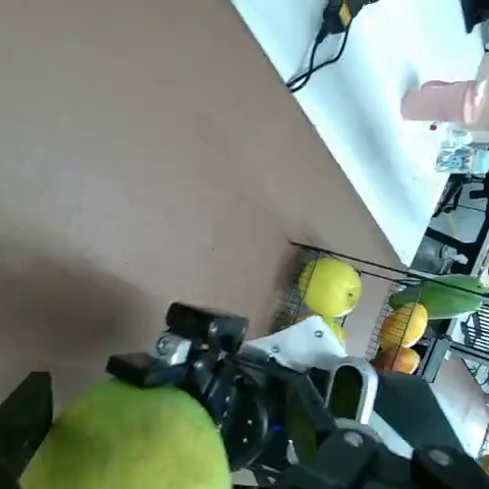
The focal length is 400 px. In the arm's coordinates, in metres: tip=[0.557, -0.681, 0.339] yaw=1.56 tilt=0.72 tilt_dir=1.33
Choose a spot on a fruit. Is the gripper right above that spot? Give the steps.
Fruit: at (137, 438)
Where the gripper would land: (150, 361)
Error right in the picture ~ -0.024 m
Error up in the picture ~ -0.008 m
Picture right, in the arm's axes = (cos(yaw), sin(yaw)) = (cos(1.56), sin(1.56)) = (0.011, 1.000)
Picture up, in the arm's axes = (-sin(yaw), cos(yaw)) = (-1.000, 0.011)
Move = error right * picture right + error up * picture up = -0.024 * (0.011, 1.000) + (-0.008) * (-1.000, 0.011) = (0.008, -0.024) m
Target = tip + move = (0.557, -0.681) + (0.008, -0.024) = (0.565, -0.705) m
Distance to move = sqrt(0.008**2 + (-0.024)**2) = 0.025 m
Lined up (within 0.02 m)? 0.025 >= 0.02, so no
